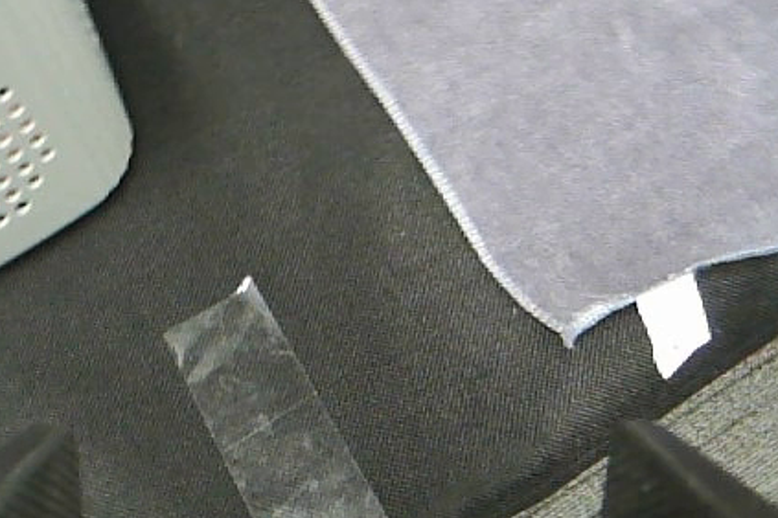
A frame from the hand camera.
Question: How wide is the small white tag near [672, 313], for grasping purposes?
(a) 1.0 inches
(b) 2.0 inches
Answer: a

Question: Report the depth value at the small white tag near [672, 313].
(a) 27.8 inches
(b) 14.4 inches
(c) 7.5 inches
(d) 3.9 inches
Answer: b

